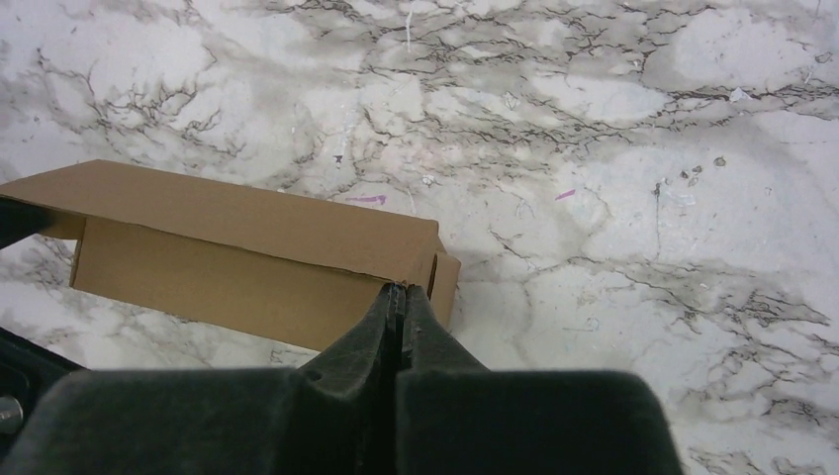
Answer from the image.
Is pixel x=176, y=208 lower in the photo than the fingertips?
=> no
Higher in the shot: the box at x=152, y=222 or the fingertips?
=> the box at x=152, y=222
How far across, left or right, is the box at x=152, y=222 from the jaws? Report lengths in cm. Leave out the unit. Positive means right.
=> -10.4
